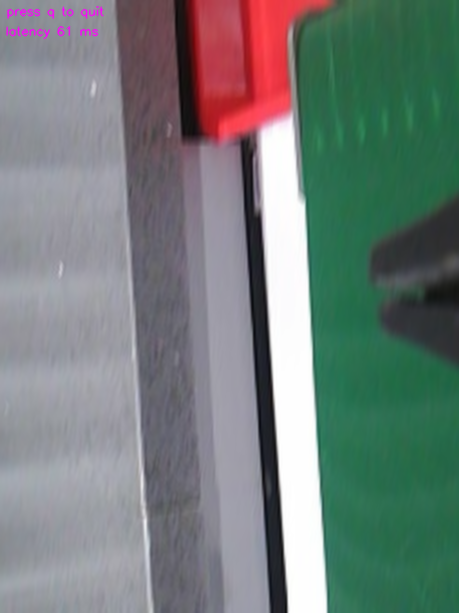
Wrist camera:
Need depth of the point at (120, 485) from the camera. 56.7 cm
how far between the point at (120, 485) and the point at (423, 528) 28.1 cm
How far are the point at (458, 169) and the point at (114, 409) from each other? 32.9 cm
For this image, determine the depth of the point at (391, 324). 10.9 cm
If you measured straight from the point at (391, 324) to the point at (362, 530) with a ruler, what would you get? 26.9 cm
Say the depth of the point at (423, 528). 32.5 cm
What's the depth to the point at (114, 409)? 56.8 cm
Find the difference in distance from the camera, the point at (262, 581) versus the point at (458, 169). 28.2 cm
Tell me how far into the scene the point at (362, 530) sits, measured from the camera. 36.1 cm
